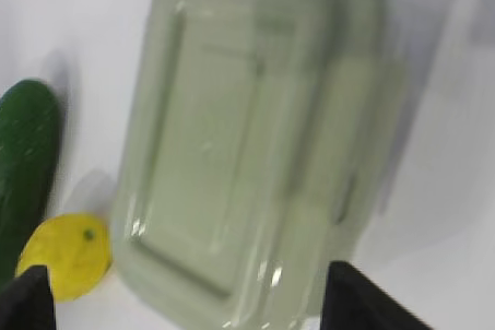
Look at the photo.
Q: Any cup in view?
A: no
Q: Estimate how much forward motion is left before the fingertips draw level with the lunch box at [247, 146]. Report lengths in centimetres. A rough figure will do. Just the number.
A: 7
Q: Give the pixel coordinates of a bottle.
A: not in frame
